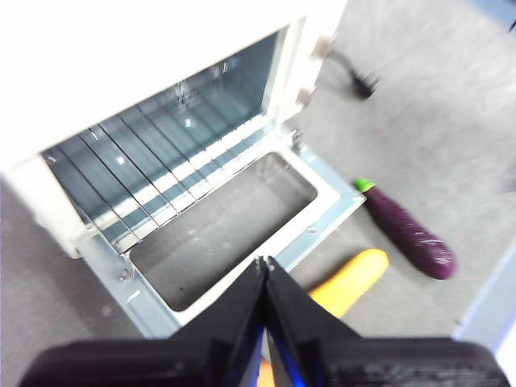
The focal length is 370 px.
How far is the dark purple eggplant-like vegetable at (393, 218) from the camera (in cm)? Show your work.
Actual size ≈ 16.5 cm
Endpoints: (355, 181), (450, 275)
Apparent size = √((450 - 355)² + (275 - 181)²) = 134 px
Depth = focal length × actual size / apparent size = 370 × 16.5 / 134 = 45.6 cm
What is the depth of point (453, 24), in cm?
76.5
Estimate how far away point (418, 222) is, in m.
0.507
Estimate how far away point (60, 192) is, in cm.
29.6
